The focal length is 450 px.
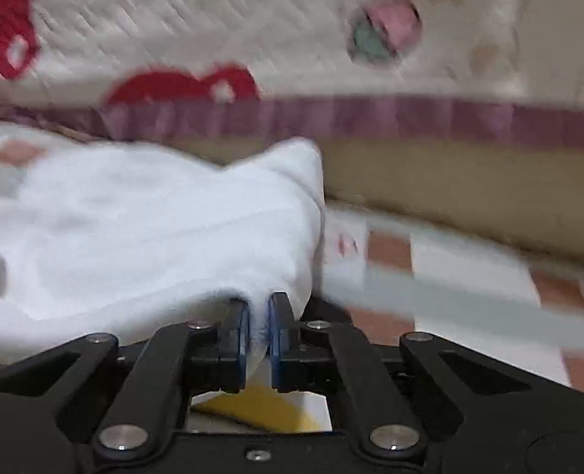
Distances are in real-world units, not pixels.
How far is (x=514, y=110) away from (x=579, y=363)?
24.7 centimetres

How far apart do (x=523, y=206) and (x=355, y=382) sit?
46.3cm

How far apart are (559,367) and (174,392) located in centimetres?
35.6

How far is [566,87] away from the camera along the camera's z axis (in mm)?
385

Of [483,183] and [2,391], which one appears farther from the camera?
[483,183]

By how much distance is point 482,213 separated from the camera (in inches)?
18.90

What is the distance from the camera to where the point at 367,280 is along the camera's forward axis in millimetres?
387

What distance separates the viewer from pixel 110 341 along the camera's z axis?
0.281 feet

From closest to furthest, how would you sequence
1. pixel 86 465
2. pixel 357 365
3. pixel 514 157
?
pixel 86 465 → pixel 357 365 → pixel 514 157

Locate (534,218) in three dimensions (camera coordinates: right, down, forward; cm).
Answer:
(27.4, -1.6, 47.0)

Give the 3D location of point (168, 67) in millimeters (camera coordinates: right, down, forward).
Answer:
(-135, -186, 471)

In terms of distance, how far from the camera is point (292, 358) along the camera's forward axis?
0.09 m

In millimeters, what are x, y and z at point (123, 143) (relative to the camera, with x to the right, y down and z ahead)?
(-203, -111, 523)

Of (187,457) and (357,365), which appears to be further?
(357,365)

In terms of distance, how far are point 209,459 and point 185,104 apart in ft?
1.57

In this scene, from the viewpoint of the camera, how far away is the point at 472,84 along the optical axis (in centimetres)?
41.1

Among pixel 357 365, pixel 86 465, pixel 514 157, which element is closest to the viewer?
pixel 86 465

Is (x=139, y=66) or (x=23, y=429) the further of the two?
(x=139, y=66)

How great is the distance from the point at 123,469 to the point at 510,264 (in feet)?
1.55

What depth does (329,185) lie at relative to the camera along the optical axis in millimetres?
506

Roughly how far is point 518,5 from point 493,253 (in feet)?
0.84

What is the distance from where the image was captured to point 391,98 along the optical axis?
0.44m

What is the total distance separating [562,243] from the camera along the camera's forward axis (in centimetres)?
47.6
